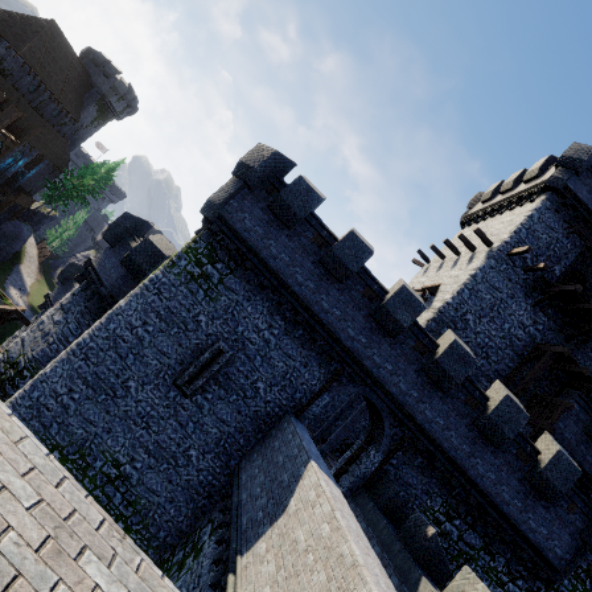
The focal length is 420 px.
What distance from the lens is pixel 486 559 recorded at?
58.6 ft

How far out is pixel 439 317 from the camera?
75.1ft

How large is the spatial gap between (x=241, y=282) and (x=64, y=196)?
49291mm

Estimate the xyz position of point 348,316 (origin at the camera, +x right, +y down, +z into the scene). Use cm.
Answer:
(210, 77, 1713)

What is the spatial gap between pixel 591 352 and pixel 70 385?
26059 mm

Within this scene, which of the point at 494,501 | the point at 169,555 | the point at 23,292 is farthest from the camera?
the point at 23,292

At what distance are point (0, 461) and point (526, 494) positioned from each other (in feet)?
66.5

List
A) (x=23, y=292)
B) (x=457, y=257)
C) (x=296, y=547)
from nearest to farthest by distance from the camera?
(x=296, y=547), (x=457, y=257), (x=23, y=292)

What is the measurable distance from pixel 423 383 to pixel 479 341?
752 centimetres

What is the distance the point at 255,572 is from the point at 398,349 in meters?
10.3

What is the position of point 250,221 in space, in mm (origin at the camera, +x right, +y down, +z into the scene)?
(-1829, -3039, 16788)

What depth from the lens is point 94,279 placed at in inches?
835

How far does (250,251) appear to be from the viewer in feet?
55.2

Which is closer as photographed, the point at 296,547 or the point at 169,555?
the point at 296,547

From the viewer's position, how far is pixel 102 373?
53.6 ft

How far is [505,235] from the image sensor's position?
24.0 meters

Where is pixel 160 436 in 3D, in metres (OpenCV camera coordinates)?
(-5.16, 5.30, 16.50)

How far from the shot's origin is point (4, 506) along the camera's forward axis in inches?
70.2

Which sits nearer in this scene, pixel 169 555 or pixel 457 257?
pixel 169 555

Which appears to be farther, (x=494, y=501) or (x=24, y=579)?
(x=494, y=501)

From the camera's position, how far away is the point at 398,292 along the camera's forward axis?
16.9 metres

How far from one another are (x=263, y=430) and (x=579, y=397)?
15.8 m

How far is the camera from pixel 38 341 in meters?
20.8
